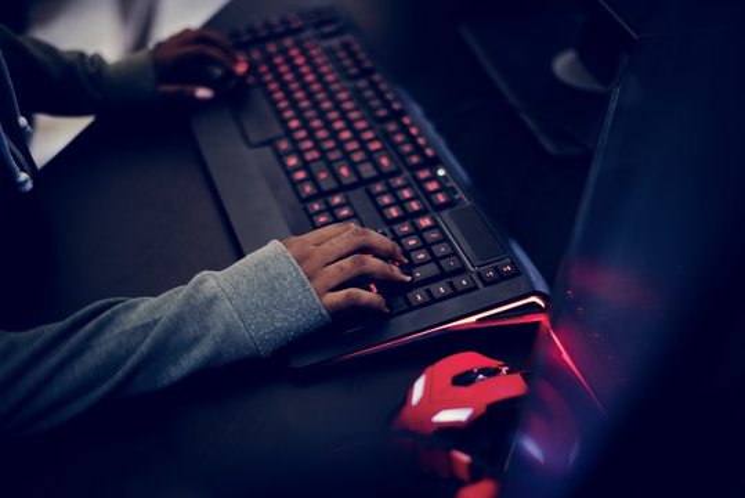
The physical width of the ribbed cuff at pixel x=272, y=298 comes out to 8.1 cm.
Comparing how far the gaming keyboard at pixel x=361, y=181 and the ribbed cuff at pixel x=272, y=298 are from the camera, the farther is the gaming keyboard.
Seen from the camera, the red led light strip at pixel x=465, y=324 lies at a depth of 88.9 cm.
